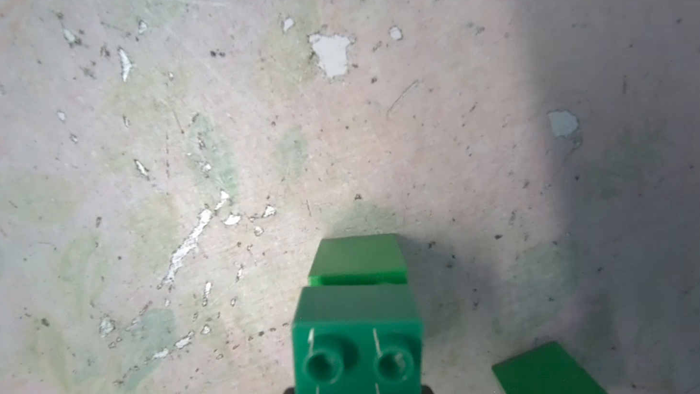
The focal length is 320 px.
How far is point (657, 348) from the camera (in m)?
0.148
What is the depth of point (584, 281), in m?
0.142
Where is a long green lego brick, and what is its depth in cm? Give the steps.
Location: (356, 328)
Edge pixels: (295, 388), (420, 388)
Size in the image = 420 - 295 = 125 px
Actual size ≈ 3.1 cm
Distance = focal length × actual size / size in the image = 320 × 3.1 / 125 = 7.9 cm
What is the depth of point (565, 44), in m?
0.124
